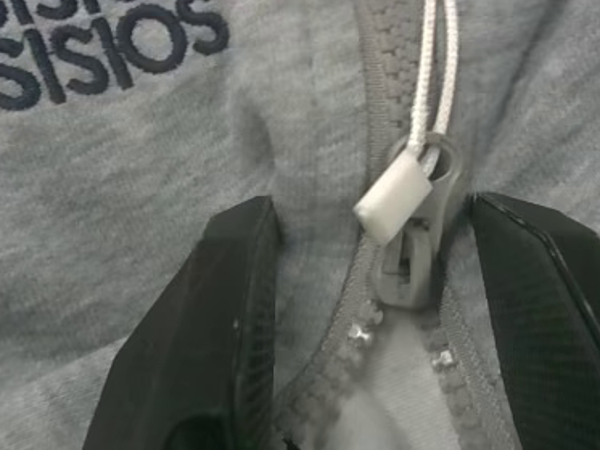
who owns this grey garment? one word unknown
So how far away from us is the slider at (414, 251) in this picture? ~0.103 metres.
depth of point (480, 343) ~0.102 metres.
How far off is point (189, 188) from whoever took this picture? ~0.103 metres.
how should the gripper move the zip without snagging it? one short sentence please grip the pull firmly and draw it smoothly along the line of the teeth while keeping the fabric flat and out of the way.
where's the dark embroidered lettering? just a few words on the grey fabric
